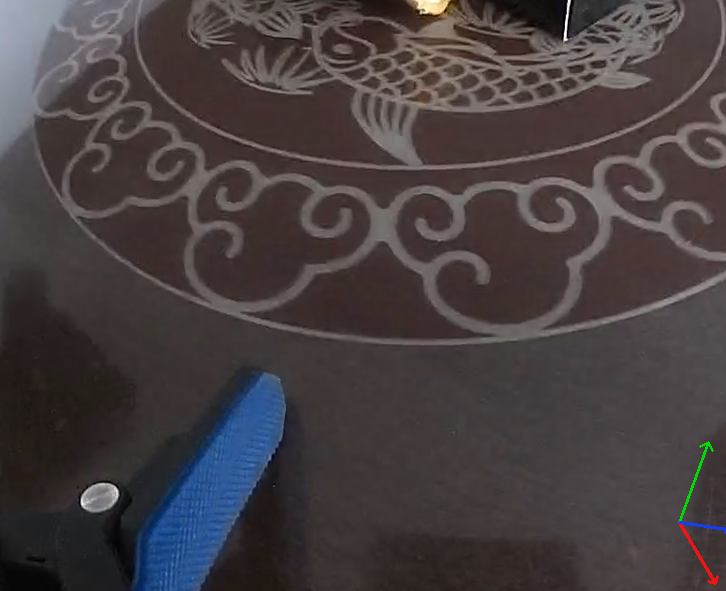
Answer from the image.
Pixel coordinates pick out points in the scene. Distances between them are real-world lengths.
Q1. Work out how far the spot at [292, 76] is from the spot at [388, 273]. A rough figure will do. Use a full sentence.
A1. The 3D distance between the spot at [292, 76] and the spot at [388, 273] comes to 0.08 m.

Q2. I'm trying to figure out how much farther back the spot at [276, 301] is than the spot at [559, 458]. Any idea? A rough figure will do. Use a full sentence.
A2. The front-to-back separation from the spot at [559, 458] back to the spot at [276, 301] is 0.03 m.

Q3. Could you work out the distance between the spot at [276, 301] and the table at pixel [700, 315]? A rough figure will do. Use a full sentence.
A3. A straight line from the spot at [276, 301] to the table at pixel [700, 315] would be 0.10 m long.

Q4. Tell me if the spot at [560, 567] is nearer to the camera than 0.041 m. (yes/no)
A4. No

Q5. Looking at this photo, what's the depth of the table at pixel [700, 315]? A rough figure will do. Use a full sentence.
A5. The camera is separated from the table at pixel [700, 315] by 0.12 m.

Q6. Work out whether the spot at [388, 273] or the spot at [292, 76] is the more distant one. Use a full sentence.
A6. Given the spot at [388, 273] and the spot at [292, 76], the farther one from the lens is the spot at [292, 76].

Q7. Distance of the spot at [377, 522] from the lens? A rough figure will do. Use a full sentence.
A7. Along the camera's viewing axis, the spot at [377, 522] is 0.11 m out.

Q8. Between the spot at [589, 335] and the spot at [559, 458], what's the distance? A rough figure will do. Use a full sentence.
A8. The direct distance between the spot at [589, 335] and the spot at [559, 458] works out to 0.03 m.

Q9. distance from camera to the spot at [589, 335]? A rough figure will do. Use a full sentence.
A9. The depth at the spot at [589, 335] is 0.12 m.

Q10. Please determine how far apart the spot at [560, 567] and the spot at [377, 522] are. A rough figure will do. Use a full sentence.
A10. The distance of the spot at [560, 567] from the spot at [377, 522] is about 0.04 m.

